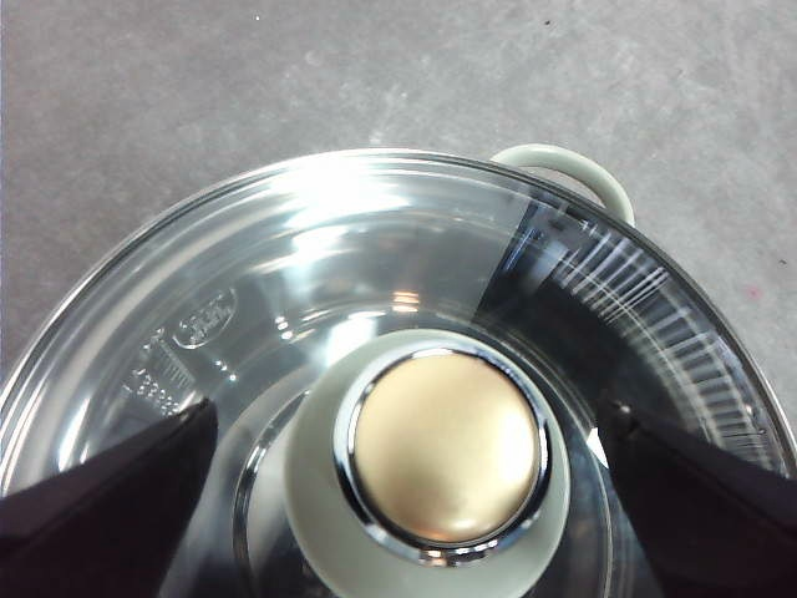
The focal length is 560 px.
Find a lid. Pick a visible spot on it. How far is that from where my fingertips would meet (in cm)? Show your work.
Where the fingertips would meet: pixel (407, 414), depth ≈ 13.3 cm
Lid: pixel (255, 287), depth ≈ 20.2 cm
Forward = object depth − fingertip depth = 20.2 − 13.3 = 6.9 cm
Right of the fingertips ≈ -5.4 cm
Down from the fingertips ≈ -3.1 cm
Distance = √(forward² + right² + down²) = √(6.9² + (-5.4)² + (-3.1)²) = 9.3 cm
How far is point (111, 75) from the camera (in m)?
0.388
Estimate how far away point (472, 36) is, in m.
0.437
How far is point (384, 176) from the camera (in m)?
0.203
